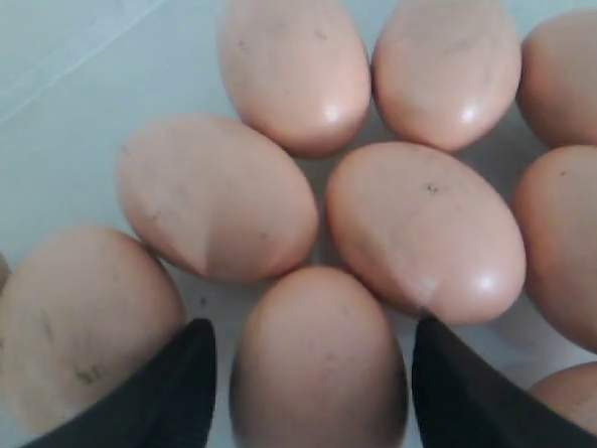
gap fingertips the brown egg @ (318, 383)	2.4 centimeters
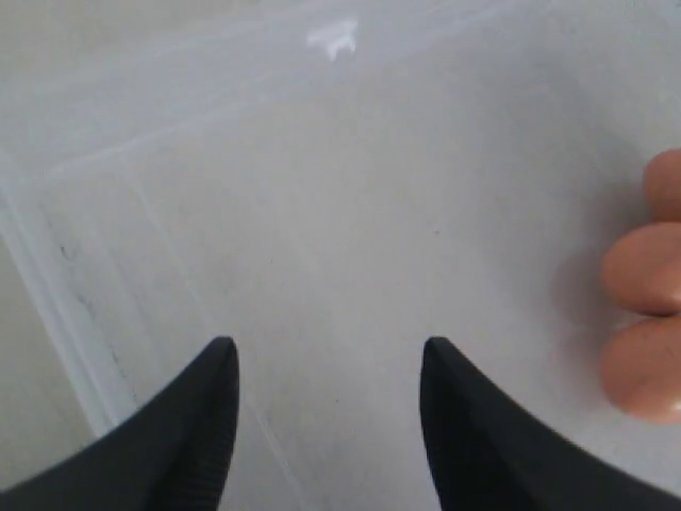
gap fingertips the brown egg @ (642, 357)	15.9 centimeters
